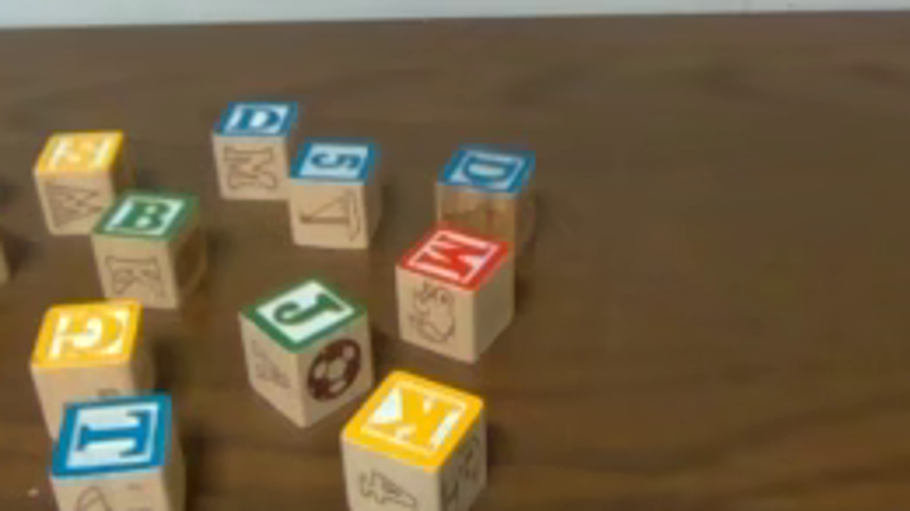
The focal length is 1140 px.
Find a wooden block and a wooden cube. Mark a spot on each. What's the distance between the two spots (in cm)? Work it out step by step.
Wooden block: at (302, 327), depth ≈ 34.6 cm
Wooden cube: at (117, 456), depth ≈ 30.2 cm
Offset in the image plane ≈ 5.4 cm
Depth offset = 34.6 − 30.2 = 4.4 cm
Straight-line distance = √(offset in the image plane² + depth offset²) = √(5.4² + 4.4²) = 7.0 cm
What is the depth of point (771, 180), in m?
0.465
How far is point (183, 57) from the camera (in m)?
0.594
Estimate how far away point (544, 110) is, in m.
0.526
